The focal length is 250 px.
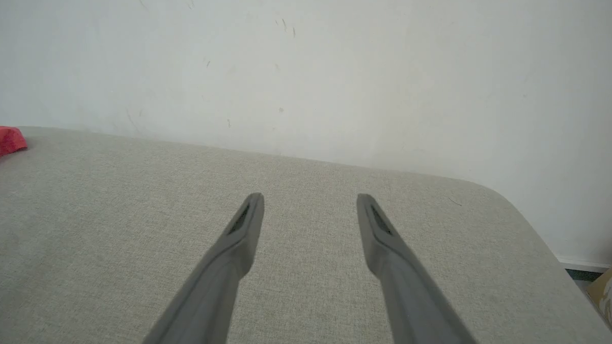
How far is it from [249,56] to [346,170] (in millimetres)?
297

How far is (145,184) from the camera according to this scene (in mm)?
354

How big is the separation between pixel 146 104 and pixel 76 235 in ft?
1.43

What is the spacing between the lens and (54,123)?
692mm

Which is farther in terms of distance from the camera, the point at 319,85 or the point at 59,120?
the point at 59,120

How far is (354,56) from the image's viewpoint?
18.87 inches

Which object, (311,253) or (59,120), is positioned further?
(59,120)

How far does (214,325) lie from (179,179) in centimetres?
35.1

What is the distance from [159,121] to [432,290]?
70.7 centimetres

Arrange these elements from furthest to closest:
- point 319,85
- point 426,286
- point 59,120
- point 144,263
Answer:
point 59,120 > point 319,85 > point 144,263 > point 426,286

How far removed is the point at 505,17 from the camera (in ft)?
1.34

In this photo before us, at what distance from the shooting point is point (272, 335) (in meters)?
0.20

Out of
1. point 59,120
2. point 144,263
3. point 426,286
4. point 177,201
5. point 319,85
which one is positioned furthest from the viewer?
point 59,120

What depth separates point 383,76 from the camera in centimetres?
48.6

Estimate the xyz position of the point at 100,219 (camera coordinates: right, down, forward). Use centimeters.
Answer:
(-23.7, 5.5, 28.7)

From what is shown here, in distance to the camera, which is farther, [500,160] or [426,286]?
[500,160]

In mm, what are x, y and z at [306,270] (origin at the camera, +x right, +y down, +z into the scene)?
(1, 102, 253)

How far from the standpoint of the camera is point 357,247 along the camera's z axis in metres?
0.29

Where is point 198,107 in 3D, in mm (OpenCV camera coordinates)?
(-246, -148, 590)

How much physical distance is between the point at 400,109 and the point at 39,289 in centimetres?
57.4

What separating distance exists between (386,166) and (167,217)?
45.6 cm

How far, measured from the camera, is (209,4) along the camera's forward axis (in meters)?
0.48

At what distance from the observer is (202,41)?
515mm
